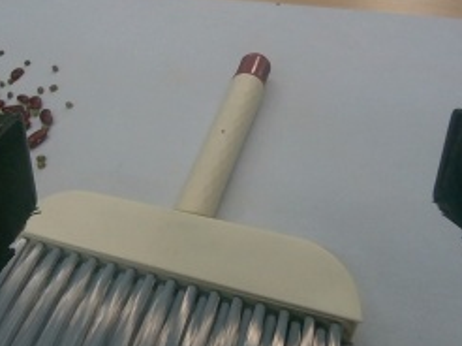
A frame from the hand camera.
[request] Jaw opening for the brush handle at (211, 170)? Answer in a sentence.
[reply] The brush handle at (211, 170) is approximately 2.0 centimetres in width.
